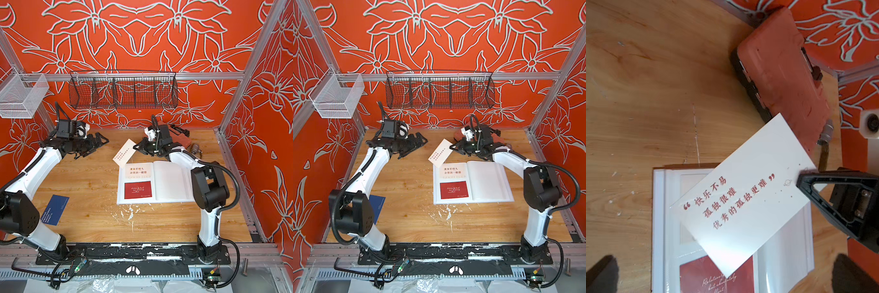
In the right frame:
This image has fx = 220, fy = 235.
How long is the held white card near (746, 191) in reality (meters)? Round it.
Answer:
0.15 m
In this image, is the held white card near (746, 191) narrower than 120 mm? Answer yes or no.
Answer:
Yes
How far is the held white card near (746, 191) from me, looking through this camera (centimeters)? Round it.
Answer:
23 cm
